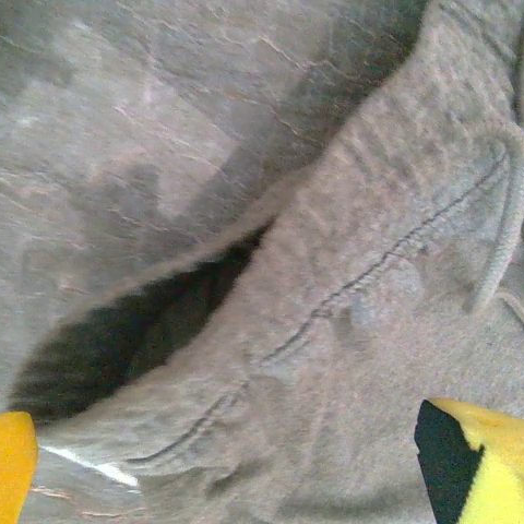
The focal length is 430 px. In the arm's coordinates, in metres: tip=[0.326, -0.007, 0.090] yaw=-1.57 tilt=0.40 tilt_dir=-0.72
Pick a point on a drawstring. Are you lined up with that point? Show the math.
Drawstring: pixel (513, 197)
Where the gripper would land: (189, 358)
Gap right in the picture: about 0.149 m
Gap up in the picture: about 0.047 m
Picture right, in the arm's axes = (cos(yaw), sin(yaw)) = (cos(-1.57), sin(-1.57)) = (0.001, -1.000)
Picture up, in the arm's axes = (-sin(yaw), cos(yaw)) = (1.000, 0.001)
Move = gap right * picture right + gap up * picture up = 0.149 * (0.001, -1.000) + 0.047 * (1.000, 0.001) = (0.047, -0.149) m
Goal = tip + move = (0.326, -0.007) + (0.047, -0.149) = (0.373, -0.156) m
Distance to move = sqrt(0.047^2 + (-0.149)^2) = 0.156 m
Lined up (within 0.02 m)? 0.156 >= 0.02, so no
